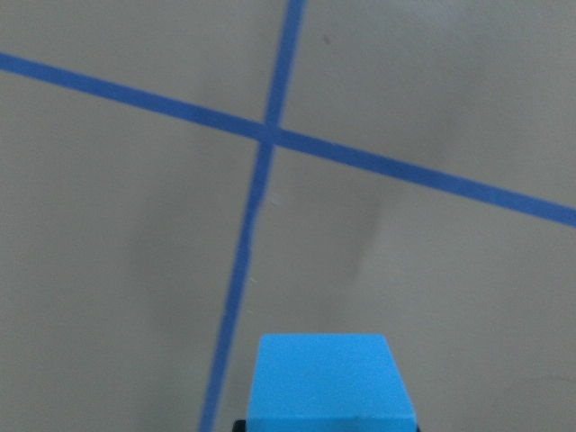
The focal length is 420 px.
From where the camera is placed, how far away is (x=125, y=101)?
25.3 centimetres

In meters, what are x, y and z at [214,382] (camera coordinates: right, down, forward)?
(-0.049, 0.113, 0.278)

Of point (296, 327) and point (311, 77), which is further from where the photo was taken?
point (296, 327)

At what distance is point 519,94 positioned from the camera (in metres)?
0.230

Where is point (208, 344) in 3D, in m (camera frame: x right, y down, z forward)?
(-0.053, 0.086, 0.274)

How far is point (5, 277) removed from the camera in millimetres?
281

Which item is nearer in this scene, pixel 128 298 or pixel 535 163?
pixel 535 163

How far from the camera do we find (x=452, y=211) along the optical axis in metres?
0.244

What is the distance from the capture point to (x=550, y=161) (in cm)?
23.4

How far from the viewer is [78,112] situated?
0.845 ft

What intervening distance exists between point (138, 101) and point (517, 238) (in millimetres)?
240

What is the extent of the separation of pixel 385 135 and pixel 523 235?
0.100 m

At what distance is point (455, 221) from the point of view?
24.5 cm

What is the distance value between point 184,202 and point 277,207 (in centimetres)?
5.8

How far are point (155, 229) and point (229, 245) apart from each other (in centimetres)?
4.9

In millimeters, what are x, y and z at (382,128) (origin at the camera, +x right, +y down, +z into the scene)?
(55, -50, 240)

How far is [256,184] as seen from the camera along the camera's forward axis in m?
0.253

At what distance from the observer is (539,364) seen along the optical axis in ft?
0.835

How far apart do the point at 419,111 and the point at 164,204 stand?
164 millimetres

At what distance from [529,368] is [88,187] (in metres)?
0.298

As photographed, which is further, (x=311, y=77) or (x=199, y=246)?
(x=199, y=246)
